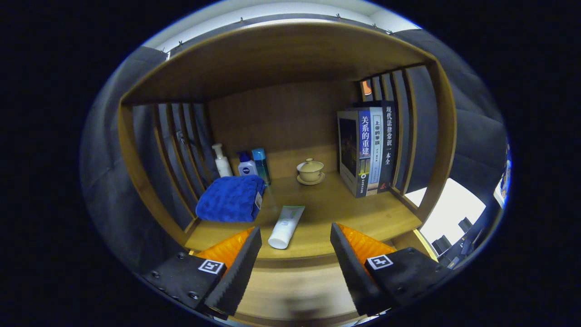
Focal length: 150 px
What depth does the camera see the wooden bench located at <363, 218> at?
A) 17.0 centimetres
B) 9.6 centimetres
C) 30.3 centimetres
C
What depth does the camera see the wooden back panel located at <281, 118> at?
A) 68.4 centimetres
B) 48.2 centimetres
B
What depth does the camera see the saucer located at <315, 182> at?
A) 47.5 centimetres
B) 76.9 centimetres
A
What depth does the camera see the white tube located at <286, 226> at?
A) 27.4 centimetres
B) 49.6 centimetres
A
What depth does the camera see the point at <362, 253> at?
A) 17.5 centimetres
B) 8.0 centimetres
B
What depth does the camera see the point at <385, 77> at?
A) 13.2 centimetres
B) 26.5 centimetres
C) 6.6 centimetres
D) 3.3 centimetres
B
